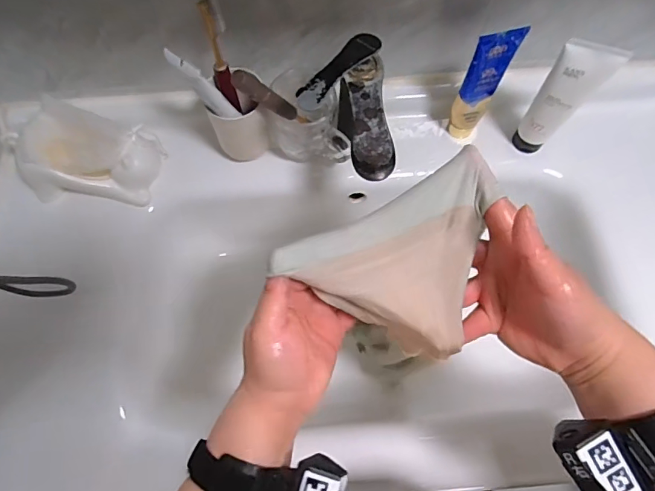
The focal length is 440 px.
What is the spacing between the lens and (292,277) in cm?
30.7

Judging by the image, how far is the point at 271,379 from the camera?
0.307 m

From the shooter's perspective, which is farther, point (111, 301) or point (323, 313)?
point (111, 301)

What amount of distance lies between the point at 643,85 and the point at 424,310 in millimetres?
541

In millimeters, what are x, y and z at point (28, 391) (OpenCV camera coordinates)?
(-326, 159, 470)

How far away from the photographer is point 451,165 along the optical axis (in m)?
0.325

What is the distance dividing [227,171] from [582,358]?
0.456 meters

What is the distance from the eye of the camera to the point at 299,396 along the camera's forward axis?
314 millimetres

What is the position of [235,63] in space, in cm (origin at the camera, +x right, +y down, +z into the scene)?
(-11.1, -21.8, 52.6)

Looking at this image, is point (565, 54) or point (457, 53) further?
point (457, 53)

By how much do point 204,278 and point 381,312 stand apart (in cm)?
34.1

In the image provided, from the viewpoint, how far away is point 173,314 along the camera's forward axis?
1.835 feet

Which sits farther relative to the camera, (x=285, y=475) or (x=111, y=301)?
(x=111, y=301)

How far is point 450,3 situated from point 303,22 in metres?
0.162

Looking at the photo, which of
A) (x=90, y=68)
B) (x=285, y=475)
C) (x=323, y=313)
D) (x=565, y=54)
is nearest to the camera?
(x=285, y=475)

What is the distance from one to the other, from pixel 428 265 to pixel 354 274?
0.053m

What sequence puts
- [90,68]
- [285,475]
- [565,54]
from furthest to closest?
[90,68], [565,54], [285,475]

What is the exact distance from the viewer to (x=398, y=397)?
57.1cm

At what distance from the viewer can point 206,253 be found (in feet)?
1.957

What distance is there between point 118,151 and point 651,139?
689mm

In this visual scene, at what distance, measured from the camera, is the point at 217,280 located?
1.945ft

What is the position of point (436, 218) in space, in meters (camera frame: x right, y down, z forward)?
(0.078, -0.019, 0.319)

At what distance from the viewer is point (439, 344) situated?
12.14 inches
